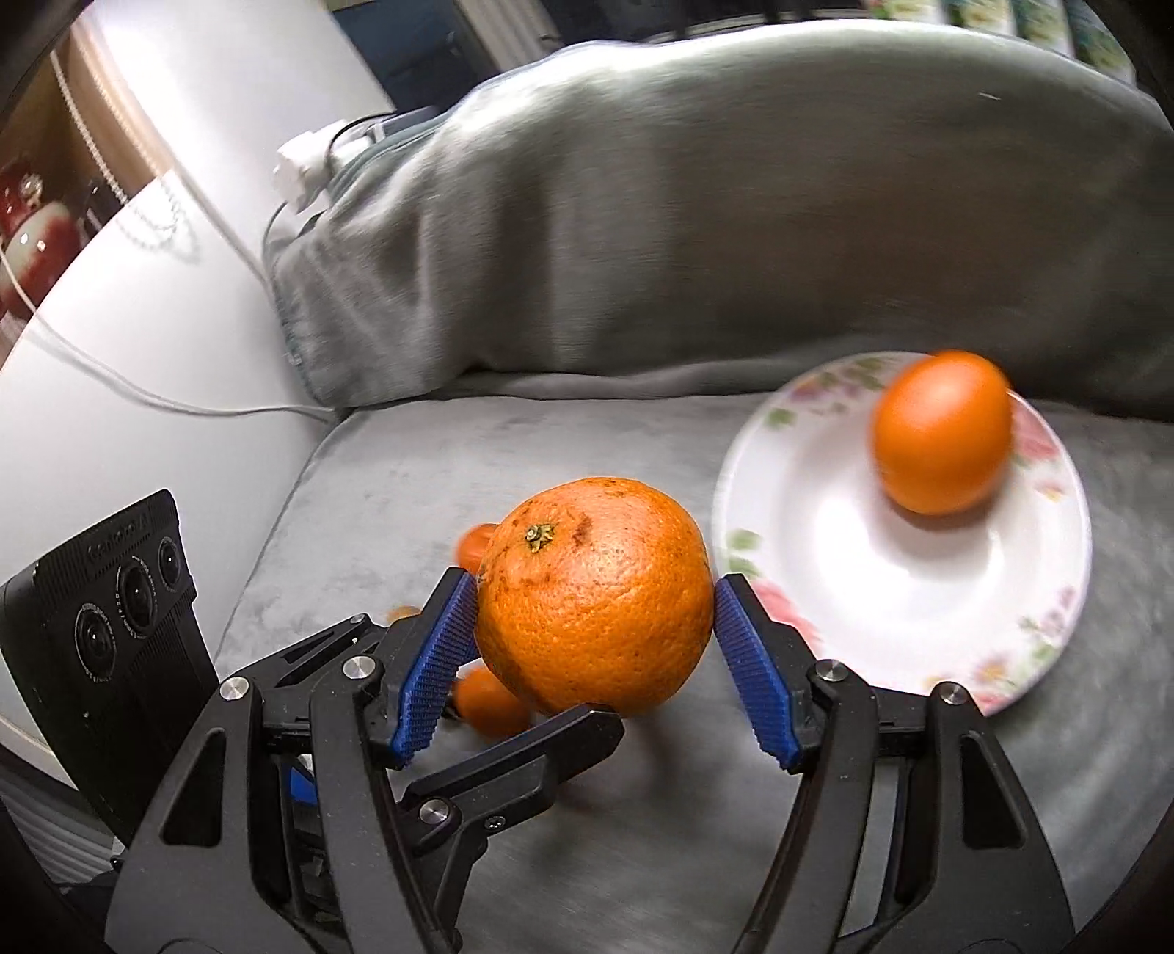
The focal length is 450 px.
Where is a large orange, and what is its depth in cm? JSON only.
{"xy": [593, 584], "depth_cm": 10.1}
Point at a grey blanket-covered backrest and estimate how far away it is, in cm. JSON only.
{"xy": [723, 213], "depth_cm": 17.2}
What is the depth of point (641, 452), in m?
0.264
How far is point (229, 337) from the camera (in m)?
0.355
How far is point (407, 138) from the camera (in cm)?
21.6
